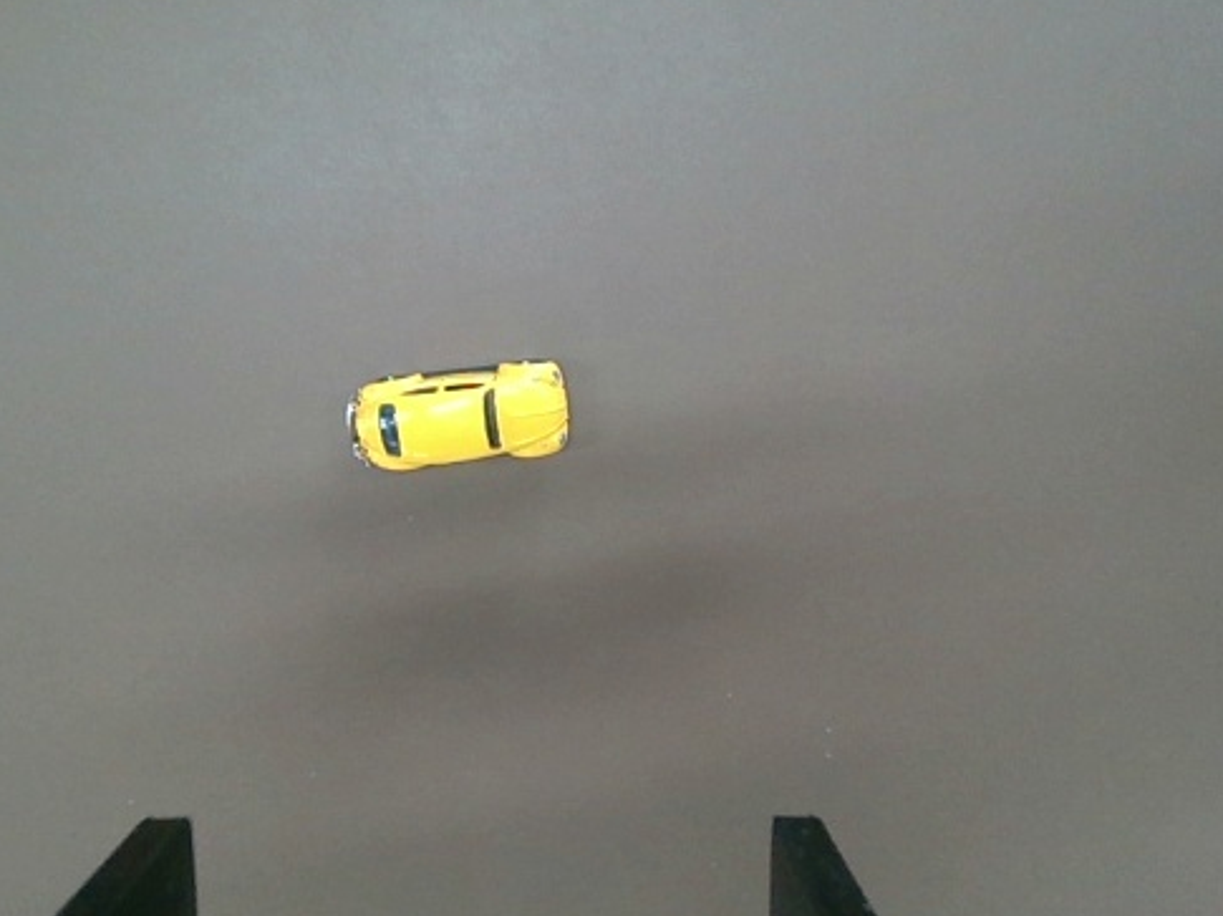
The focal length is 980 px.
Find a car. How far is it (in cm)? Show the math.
Location: (457, 415)
Edges: (349, 427), (568, 405)
Span in the image = √((568 − 349)² + (427 − 405)²) = 220 px
True span ≈ 10.8 cm
Distance from the camera = focal length × true span / span in the image = 980 × 10.8 / 220 = 48.1 cm
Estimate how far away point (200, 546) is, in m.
0.511
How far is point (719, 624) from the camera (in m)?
0.530
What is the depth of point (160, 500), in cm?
50.5
